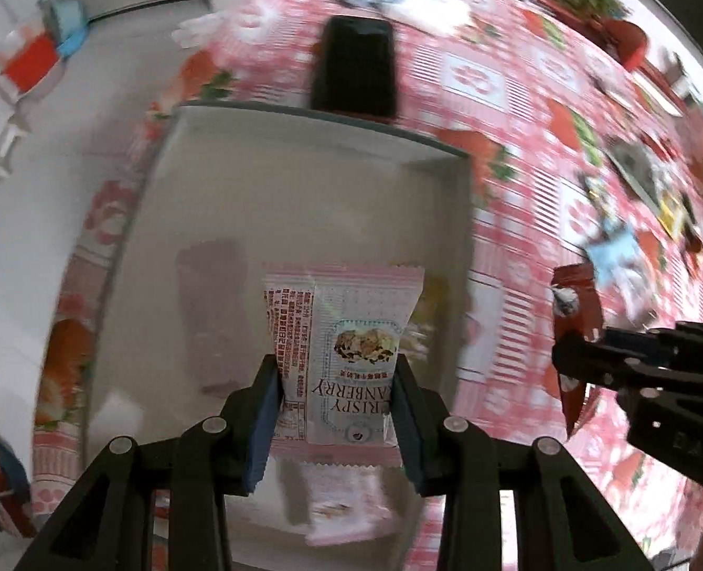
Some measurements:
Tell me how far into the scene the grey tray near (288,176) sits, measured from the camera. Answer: 21.0 cm.
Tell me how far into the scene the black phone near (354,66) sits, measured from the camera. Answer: 23.9 cm.
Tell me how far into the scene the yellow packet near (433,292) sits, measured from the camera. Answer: 19.3 cm.
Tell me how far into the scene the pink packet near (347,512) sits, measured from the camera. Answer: 15.2 cm.
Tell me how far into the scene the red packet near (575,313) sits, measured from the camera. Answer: 13.1 cm.
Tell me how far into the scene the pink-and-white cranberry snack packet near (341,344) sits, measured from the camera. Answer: 10.8 cm.
